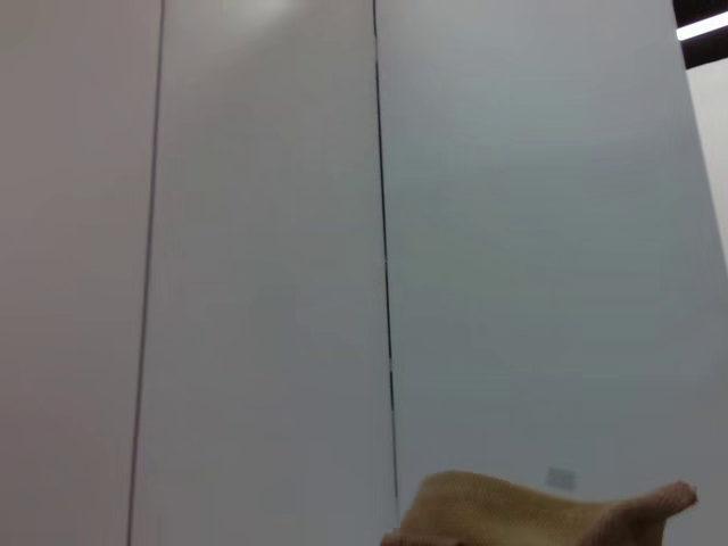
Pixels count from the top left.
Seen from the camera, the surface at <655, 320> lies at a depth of 0.674 m.
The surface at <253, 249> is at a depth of 0.655 m.
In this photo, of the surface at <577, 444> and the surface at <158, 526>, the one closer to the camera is the surface at <158, 526>.
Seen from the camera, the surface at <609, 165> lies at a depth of 0.739 m.
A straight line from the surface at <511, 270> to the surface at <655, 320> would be 0.158 m long.
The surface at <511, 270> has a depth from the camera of 0.768 m.
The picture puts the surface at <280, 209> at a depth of 0.701 m.
